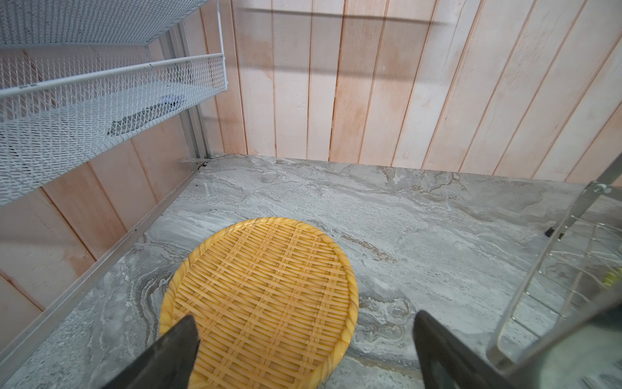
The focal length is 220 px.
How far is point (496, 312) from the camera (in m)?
0.219
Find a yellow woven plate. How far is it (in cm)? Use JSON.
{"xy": [259, 295], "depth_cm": 21.6}
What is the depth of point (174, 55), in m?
0.370
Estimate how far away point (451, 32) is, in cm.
35.3
